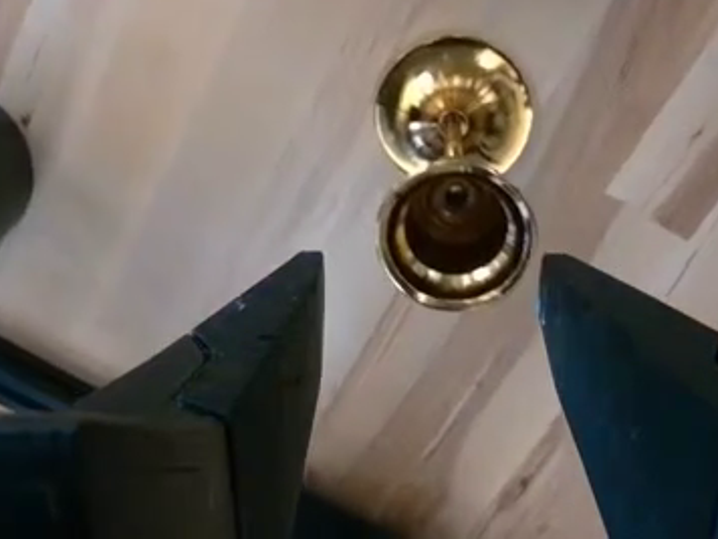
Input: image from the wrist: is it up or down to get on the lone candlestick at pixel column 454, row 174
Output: up
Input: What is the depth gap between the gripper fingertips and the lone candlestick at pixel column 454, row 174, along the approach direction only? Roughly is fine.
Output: 29 mm
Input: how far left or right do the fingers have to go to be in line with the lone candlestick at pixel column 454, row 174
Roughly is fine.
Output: right: 6 mm
